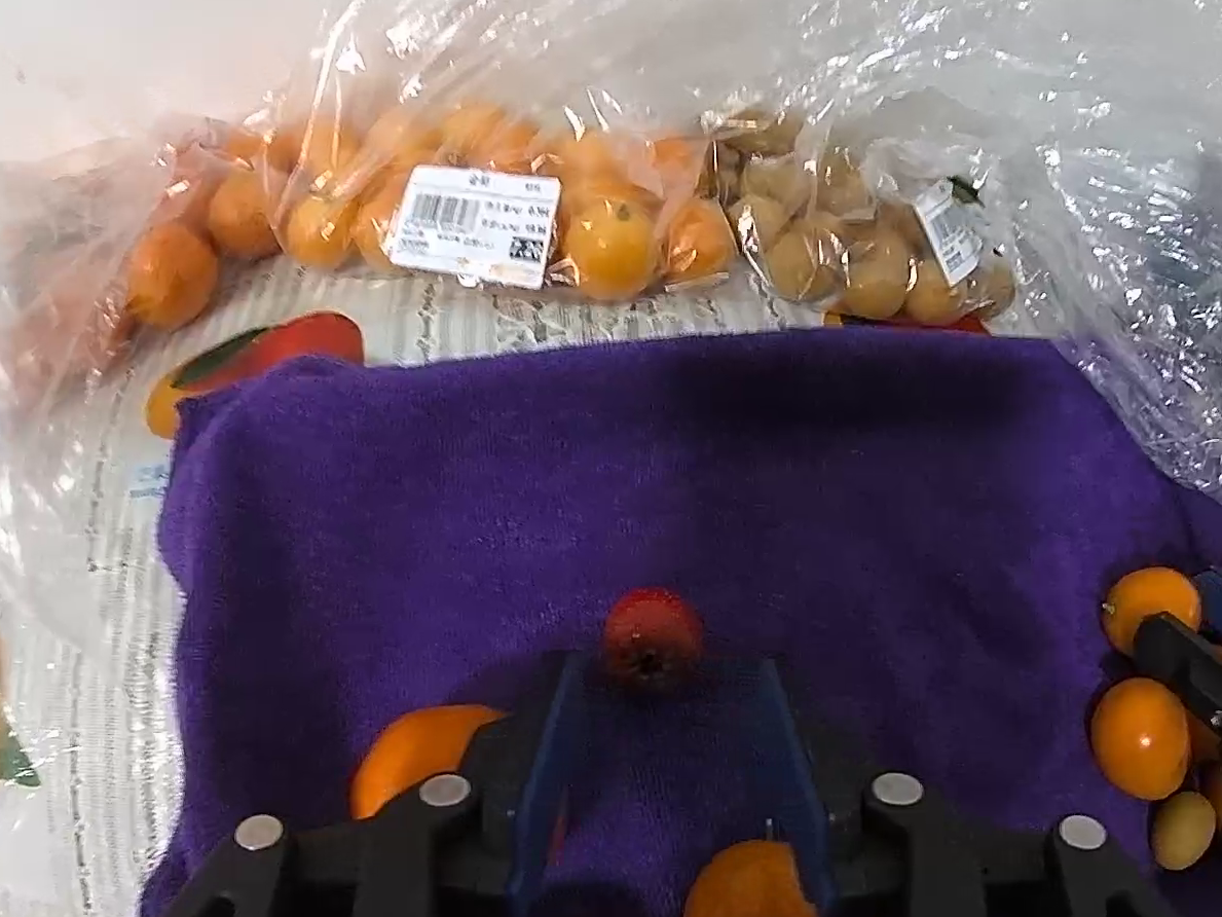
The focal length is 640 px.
Question: Judging by the photo, is the small dark red fruit at (654, 633) more to the left or more to the right than the purple towel at (916, 517)?
Answer: Left

Question: Is the small dark red fruit at (654, 633) too wide to fit in a gripper that opens to 1.6 in? Yes or no?
Answer: No

